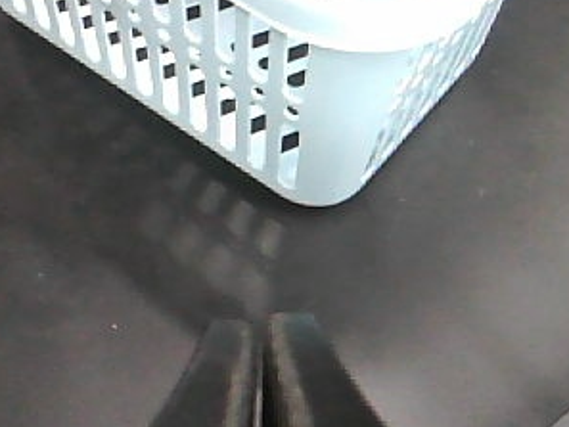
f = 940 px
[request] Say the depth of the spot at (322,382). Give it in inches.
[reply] 3.9 inches
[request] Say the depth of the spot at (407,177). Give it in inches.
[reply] 17.8 inches
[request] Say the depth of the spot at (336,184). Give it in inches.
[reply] 16.3 inches
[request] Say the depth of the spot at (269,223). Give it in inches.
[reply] 17.0 inches
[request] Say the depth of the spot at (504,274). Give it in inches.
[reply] 16.8 inches
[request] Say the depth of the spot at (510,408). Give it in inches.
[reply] 15.5 inches
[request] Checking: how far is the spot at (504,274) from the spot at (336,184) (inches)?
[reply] 3.4 inches
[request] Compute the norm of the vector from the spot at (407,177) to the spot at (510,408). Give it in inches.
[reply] 4.6 inches
